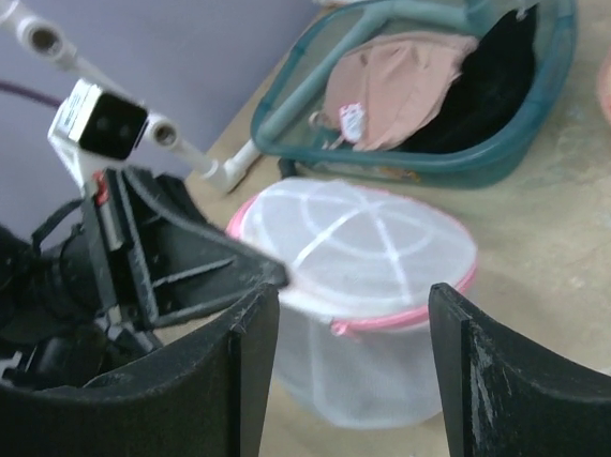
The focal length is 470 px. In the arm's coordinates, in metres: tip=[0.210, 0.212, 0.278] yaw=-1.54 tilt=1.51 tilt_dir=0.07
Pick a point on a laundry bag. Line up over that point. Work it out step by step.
Laundry bag: at (367, 246)
Going straight down, the gripper lands at: (532, 446)
Offset right in the picture ≈ -0.044 m
Offset up in the picture ≈ 0.088 m
Picture right, in the arm's axes = (cos(yaw), sin(yaw)) = (cos(-1.54), sin(-1.54)) = (0.031, -1.000)
Picture up, in the arm's axes = (-sin(yaw), cos(yaw)) = (1.000, 0.031)
Move = offset right × picture right + offset up × picture up = -0.044 × (0.031, -1.000) + 0.088 × (1.000, 0.031) = (0.087, 0.047) m
New position = tip + move = (0.210, 0.212) + (0.087, 0.047) = (0.297, 0.259) m
Distance to move = √(0.087² + 0.047²) = 0.099 m
Lined up to begin with (within 0.02 m)? 0.099 ≥ 0.02, so no
